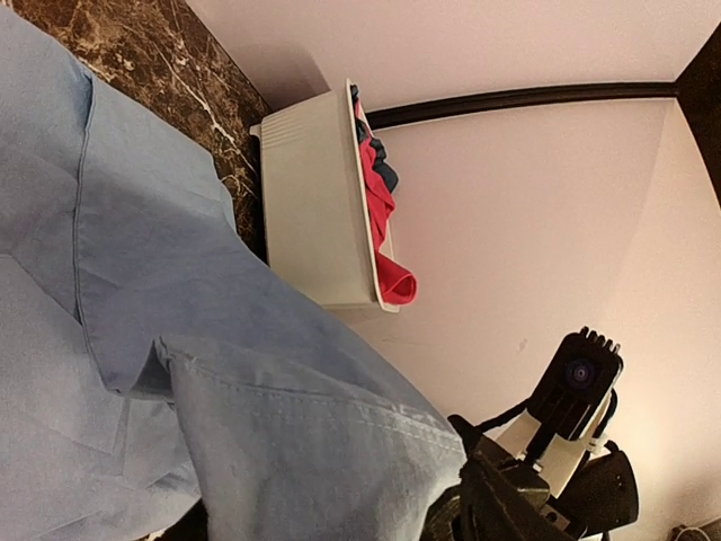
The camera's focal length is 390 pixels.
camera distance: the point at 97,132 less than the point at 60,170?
nope
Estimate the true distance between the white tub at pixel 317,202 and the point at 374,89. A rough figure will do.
346 millimeters
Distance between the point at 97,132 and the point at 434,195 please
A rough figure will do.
629 millimeters
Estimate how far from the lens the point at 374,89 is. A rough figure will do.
704 millimeters
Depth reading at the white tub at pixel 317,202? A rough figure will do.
504 millimeters
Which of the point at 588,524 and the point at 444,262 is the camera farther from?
the point at 444,262
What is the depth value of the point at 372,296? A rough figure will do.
477 millimeters
